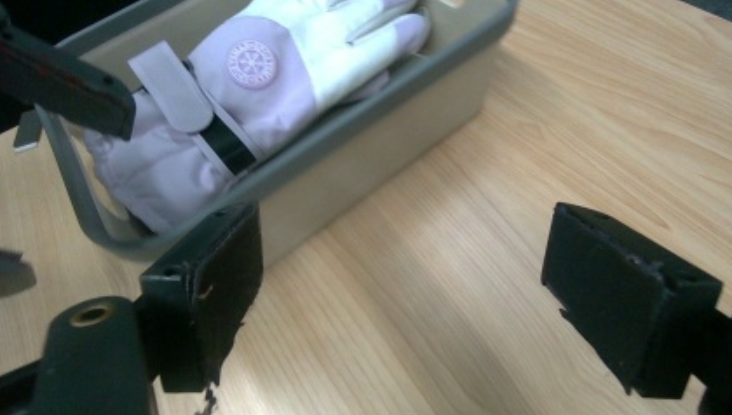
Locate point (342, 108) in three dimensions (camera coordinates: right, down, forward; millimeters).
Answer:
(-16, -69, 264)

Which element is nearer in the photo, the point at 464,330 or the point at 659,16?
the point at 464,330

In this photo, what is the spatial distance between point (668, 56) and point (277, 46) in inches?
11.60

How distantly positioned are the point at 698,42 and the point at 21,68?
0.415 meters

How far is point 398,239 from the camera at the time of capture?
0.244 metres

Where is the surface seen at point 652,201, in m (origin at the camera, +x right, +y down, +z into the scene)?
(0.179, -0.004, 0.235)

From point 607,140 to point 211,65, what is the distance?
0.876 feet

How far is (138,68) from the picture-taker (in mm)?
224

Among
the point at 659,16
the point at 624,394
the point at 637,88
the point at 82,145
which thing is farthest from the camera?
the point at 659,16

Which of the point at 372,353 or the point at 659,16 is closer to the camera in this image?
the point at 372,353

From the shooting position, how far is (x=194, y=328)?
2.57 inches

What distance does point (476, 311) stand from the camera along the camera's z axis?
0.709ft

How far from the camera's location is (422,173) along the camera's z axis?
0.874 ft

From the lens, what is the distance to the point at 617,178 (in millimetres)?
245

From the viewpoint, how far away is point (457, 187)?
0.844 feet

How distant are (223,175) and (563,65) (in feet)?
0.886

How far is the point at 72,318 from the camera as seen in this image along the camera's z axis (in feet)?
0.198

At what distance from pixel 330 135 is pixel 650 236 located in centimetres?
19.8

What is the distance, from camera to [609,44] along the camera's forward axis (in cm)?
30.5

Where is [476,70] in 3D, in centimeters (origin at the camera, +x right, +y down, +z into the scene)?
(6.8, -8.4, 23.2)

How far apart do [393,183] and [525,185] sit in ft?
0.290

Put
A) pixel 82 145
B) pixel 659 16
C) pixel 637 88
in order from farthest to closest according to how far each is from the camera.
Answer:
pixel 659 16
pixel 637 88
pixel 82 145
